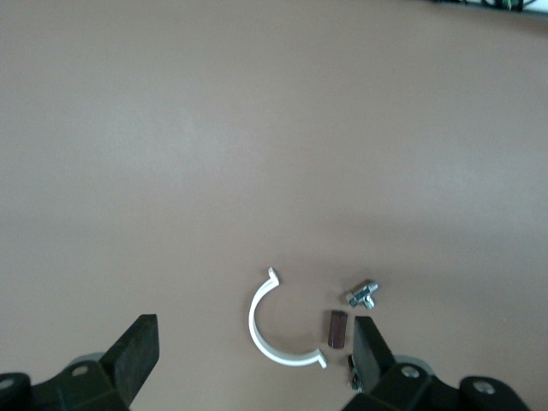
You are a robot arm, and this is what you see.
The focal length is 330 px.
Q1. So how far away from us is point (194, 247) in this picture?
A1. 59.3 centimetres

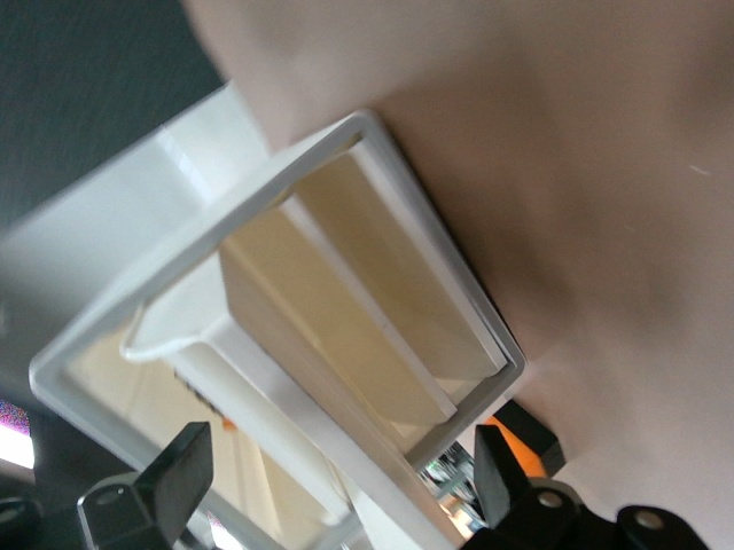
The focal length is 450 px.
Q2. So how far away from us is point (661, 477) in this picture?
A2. 34.3 centimetres

